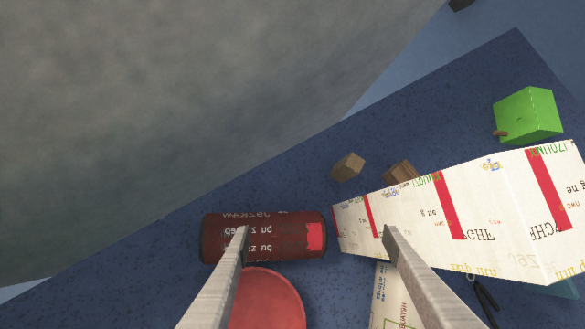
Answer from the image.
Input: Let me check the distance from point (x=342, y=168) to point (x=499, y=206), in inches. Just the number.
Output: 7.5
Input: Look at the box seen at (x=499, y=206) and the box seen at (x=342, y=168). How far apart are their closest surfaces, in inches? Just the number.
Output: 1.1
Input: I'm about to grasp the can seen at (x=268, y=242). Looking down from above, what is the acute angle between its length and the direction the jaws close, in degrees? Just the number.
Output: 2
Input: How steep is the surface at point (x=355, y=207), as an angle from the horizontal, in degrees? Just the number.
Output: 90
